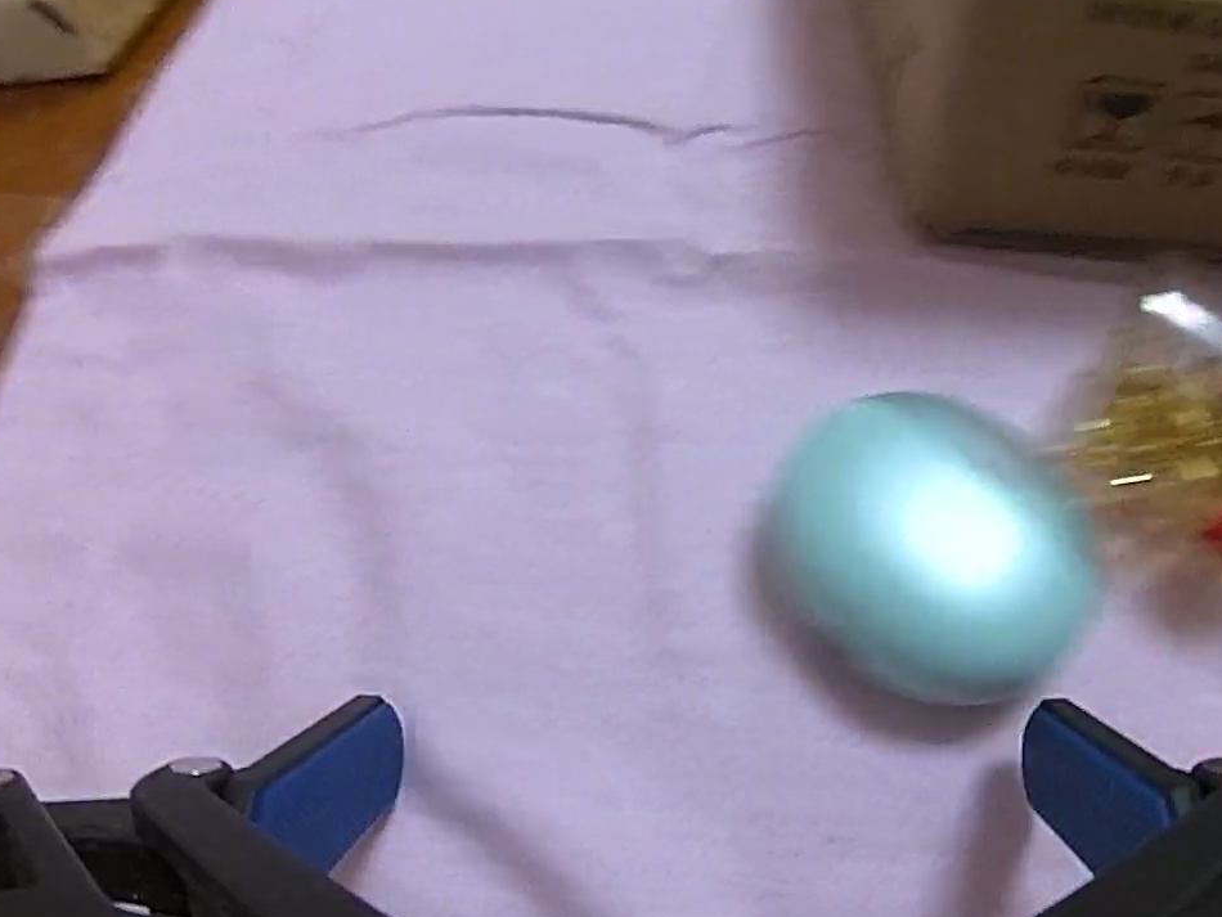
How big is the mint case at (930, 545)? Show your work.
Real span ≈ 5.9 cm
Edges: (802, 434), (1061, 660)
Span in pixels = √((1061 − 802)² + (660 − 434)²) = 344 px
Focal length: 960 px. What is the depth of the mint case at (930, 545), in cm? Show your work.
Depth = focal length × real span / span in pixels = 960 × 5.9 / 344 = 16.5 cm
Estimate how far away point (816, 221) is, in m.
0.214
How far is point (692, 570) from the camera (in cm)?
17.1
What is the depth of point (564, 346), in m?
0.193
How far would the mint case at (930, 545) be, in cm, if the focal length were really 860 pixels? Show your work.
Depth = focal length × real span / span in pixels = 860 × 5.9 / 344 = 14.8 cm
